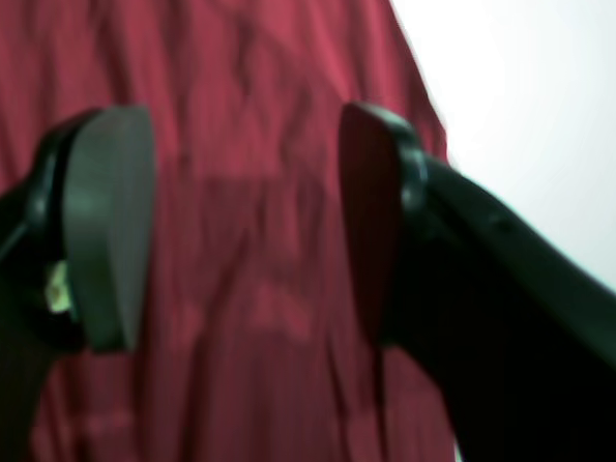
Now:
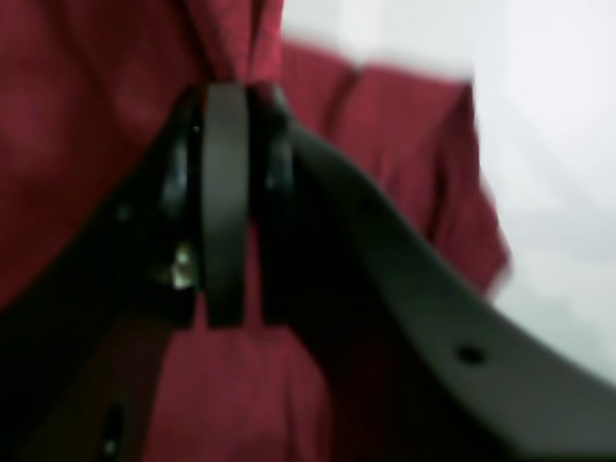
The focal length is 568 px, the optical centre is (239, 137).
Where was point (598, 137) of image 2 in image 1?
out of view
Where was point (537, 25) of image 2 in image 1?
out of view
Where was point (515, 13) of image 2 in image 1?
out of view
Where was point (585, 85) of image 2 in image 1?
out of view
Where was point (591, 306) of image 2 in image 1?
[574, 46]
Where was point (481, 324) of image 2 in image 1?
on the gripper
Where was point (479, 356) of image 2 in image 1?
on the gripper
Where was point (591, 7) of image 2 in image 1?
out of view
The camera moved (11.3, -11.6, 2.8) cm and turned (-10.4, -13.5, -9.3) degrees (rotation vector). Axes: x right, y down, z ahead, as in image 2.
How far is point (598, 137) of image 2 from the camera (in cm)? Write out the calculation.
In image 1: out of view, so can't triangulate
Depth ~ 19.6 cm
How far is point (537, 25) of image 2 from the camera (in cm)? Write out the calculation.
In image 1: out of view, so can't triangulate
Depth ~ 20.0 cm
